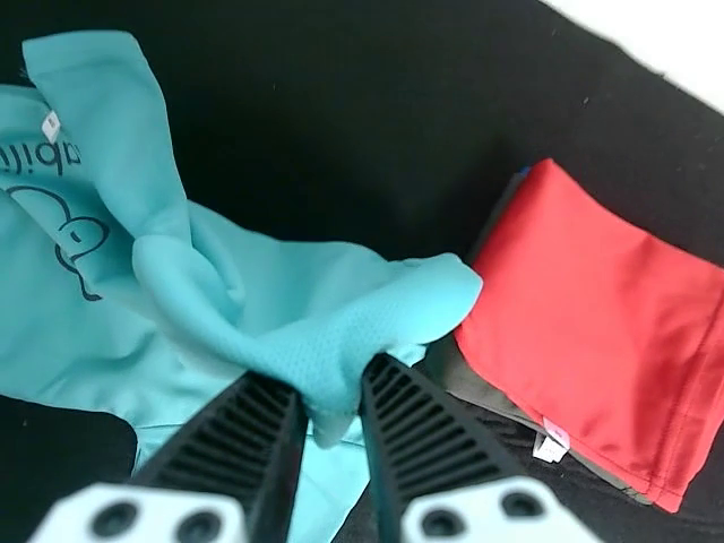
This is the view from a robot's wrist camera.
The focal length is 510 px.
### hey which is further back, the point at column 444, row 353 or the point at column 367, row 126
The point at column 367, row 126 is deeper.

### please estimate depth for the folded red shirt at pixel column 601, row 304
(in cm) Round it.
The folded red shirt at pixel column 601, row 304 sits about 30 cm away.

### Can you tell how far the point at column 279, row 391 is from the camera? (in cm) Round it.
About 11 cm.

### How far back from the lens is the point at column 463, row 474? (in cm) Round it.
The point at column 463, row 474 sits about 9 cm away.

### does the point at column 602, row 36 sit further than 70 cm away from the lens
No

